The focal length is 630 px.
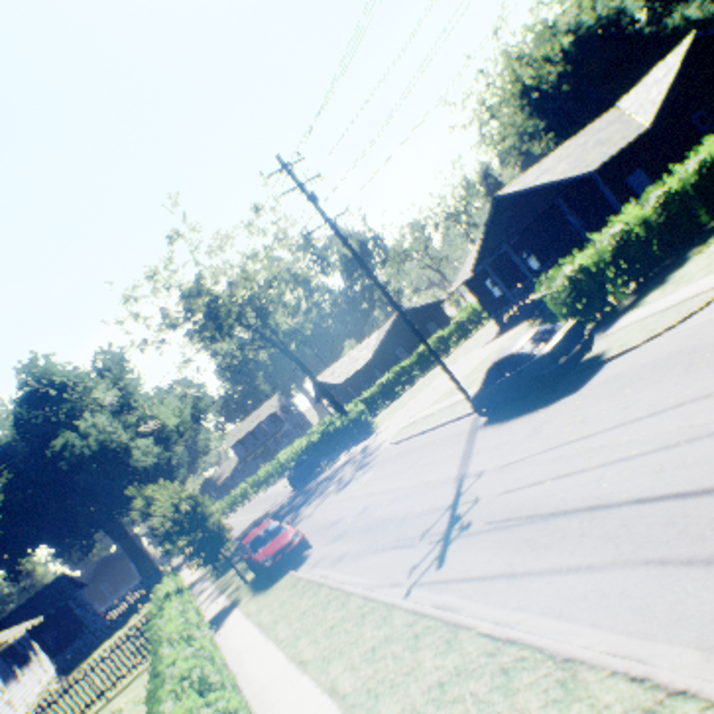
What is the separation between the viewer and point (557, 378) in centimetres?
1746

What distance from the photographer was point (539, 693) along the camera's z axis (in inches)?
243

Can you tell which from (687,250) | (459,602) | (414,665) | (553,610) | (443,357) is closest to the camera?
(553,610)

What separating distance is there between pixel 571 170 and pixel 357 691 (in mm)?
26833

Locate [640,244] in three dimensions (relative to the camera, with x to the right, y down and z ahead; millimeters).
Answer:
(10133, -3888, 23068)

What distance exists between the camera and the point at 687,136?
1233 inches

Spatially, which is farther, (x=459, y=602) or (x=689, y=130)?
(x=689, y=130)

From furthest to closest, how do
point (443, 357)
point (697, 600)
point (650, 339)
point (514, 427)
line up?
point (443, 357), point (514, 427), point (650, 339), point (697, 600)

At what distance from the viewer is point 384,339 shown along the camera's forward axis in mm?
69345

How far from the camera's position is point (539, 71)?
65.8 metres

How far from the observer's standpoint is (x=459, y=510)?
14021 mm

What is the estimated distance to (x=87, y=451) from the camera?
5786 centimetres

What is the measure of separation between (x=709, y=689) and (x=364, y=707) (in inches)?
199

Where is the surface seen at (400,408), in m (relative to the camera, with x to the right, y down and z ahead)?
(3.27, 4.08, 47.47)

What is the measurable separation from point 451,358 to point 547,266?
669 inches

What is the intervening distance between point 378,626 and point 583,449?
200 inches

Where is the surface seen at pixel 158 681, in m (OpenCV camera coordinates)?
(-3.65, 6.00, 11.08)

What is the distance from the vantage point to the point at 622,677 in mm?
5587

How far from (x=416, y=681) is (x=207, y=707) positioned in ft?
8.98

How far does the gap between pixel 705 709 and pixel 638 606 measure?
1.91 metres

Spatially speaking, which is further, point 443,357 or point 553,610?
point 443,357

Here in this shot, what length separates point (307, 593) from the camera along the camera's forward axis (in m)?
16.4

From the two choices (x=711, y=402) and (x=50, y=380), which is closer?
(x=711, y=402)
